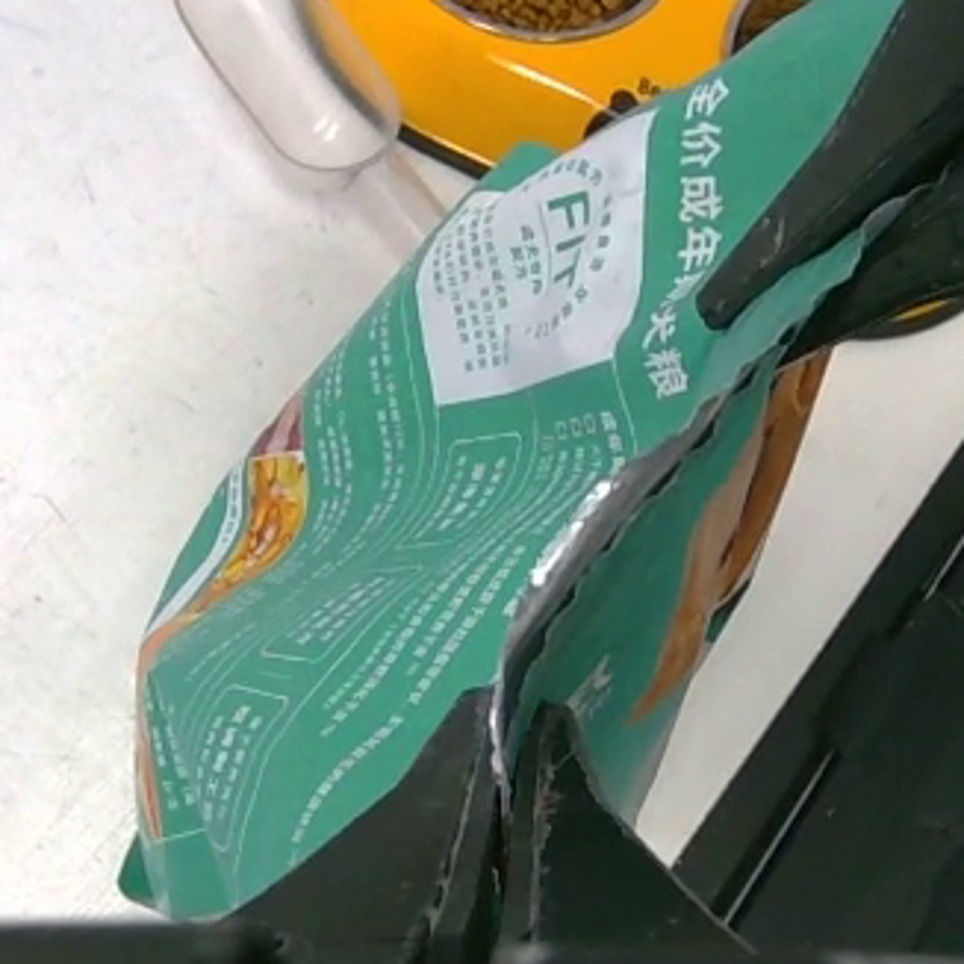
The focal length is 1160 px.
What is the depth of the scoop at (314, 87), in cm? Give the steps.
Physical span ≈ 6.0 cm
Opposite edges: (257, 125), (368, 52)
Span in pixels = √((368 - 257)² + (125 - 52)²) = 133 px
Depth = focal length × physical span / span in pixels = 1160 × 6.0 / 133 = 52.3 cm
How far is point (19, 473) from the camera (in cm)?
46.9
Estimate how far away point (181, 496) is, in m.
0.48
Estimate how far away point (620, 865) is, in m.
0.09
